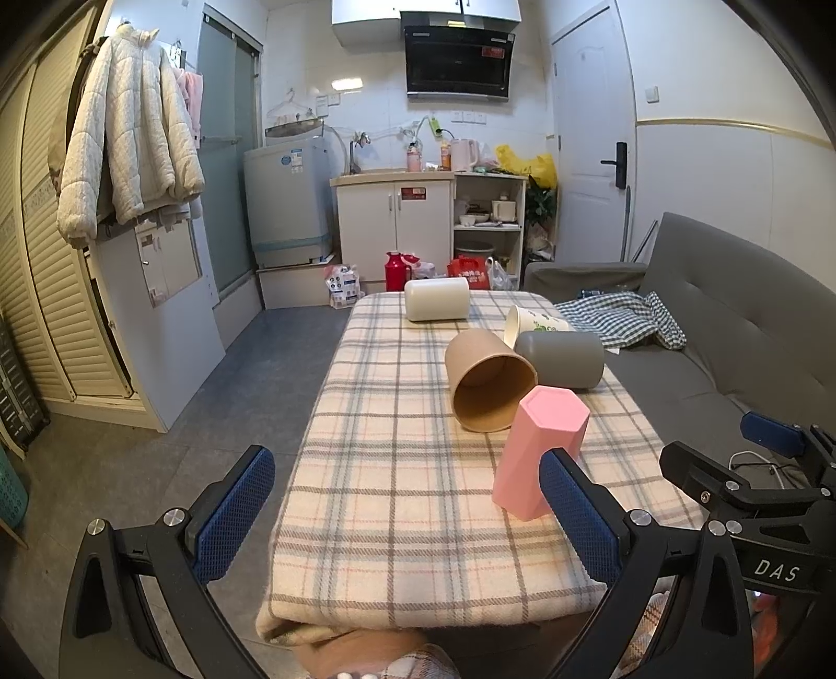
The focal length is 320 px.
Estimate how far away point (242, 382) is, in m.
1.295
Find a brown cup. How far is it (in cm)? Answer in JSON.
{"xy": [489, 384], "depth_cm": 37.4}
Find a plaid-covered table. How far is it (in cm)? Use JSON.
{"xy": [397, 470], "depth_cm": 27.9}
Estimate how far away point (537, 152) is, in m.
1.893
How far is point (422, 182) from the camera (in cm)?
172.9
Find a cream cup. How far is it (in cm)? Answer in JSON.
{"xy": [437, 306], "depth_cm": 51.4}
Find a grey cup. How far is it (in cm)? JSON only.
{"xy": [562, 355], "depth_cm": 33.5}
